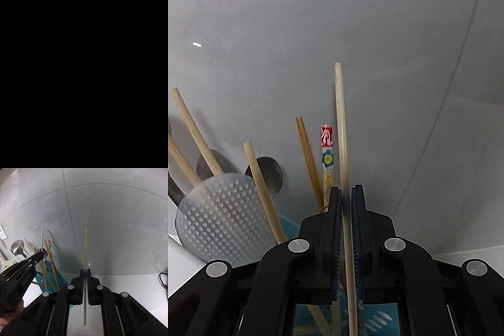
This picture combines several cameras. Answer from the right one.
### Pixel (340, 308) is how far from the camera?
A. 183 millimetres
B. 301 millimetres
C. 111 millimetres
A.

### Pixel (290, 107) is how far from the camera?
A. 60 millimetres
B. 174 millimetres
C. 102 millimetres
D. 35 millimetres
B.

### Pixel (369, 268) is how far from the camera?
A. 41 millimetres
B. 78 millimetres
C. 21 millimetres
B.

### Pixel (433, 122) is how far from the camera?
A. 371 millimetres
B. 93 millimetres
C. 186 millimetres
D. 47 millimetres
C.

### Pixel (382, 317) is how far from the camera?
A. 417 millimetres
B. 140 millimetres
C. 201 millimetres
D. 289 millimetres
C.

